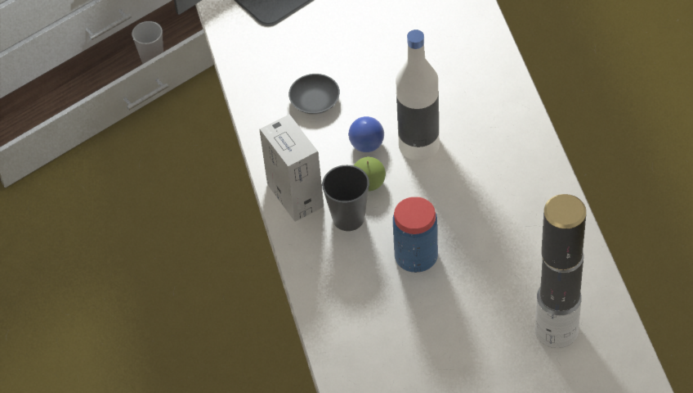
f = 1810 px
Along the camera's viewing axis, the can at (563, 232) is 281 cm out.
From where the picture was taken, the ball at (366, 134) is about 330 cm away.
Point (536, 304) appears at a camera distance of 303 cm.
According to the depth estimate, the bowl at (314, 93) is 344 cm from the camera.
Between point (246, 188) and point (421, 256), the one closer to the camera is point (421, 256).
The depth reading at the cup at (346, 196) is 326 cm.
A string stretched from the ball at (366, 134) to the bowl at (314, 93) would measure 19 cm.
